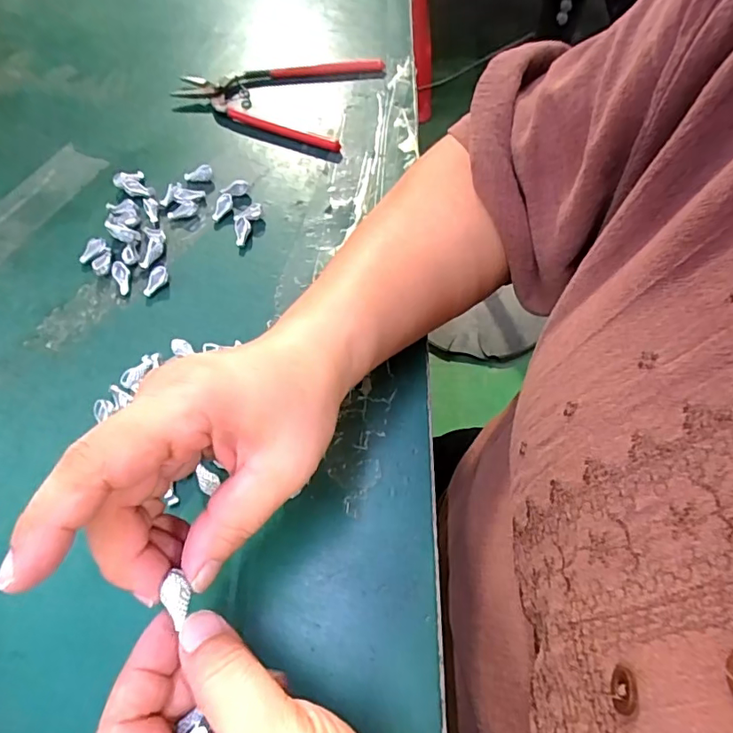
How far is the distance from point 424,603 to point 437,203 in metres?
0.204

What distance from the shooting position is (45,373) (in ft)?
1.001

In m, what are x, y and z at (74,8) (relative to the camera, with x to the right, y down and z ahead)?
(-0.275, -0.337, 0.481)

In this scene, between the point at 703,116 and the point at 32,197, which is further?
the point at 32,197

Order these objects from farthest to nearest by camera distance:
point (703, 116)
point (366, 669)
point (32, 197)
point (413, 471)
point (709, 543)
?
1. point (32, 197)
2. point (413, 471)
3. point (366, 669)
4. point (703, 116)
5. point (709, 543)

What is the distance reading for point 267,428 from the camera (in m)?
0.187

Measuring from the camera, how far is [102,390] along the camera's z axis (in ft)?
0.979

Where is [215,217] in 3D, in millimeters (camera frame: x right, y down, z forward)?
(-105, -103, 354)

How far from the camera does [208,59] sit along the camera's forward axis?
0.450 meters

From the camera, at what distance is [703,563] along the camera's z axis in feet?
0.482

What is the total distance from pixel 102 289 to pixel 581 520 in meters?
0.307

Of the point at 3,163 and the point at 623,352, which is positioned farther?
the point at 3,163

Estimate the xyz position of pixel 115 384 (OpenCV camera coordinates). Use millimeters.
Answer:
(-144, 10, 294)

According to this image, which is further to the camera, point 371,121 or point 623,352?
point 371,121

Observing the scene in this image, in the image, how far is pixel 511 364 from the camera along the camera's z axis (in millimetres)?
1118

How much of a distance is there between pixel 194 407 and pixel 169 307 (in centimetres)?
17.6

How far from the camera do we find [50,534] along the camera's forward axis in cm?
14.6

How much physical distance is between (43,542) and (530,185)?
258mm

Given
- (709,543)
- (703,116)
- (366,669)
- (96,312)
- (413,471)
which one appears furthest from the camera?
(96,312)

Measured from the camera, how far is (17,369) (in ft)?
1.004

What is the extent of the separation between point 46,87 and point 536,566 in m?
0.504

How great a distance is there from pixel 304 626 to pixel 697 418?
187 mm

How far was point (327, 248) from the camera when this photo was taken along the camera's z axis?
0.344 m
